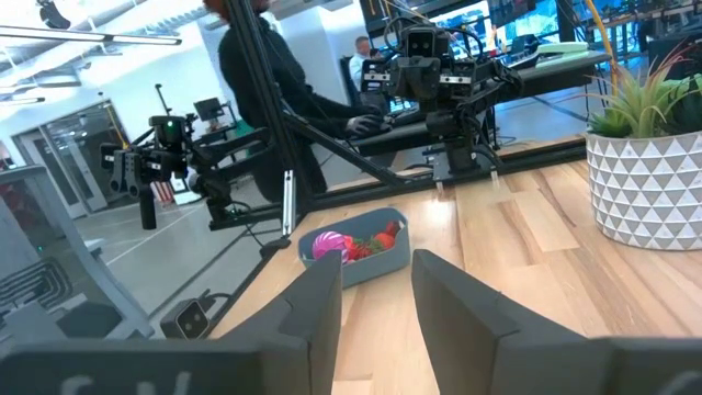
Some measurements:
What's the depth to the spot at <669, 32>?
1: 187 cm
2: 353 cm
2
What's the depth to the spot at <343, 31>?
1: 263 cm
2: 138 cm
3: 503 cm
3
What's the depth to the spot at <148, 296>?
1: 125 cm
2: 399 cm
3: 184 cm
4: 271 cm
4
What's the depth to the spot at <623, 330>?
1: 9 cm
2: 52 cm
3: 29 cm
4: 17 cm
3
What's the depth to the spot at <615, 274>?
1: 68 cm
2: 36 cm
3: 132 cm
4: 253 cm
2
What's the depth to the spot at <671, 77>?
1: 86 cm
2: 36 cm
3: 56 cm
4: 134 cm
2
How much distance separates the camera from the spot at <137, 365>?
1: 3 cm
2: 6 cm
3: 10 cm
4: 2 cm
1
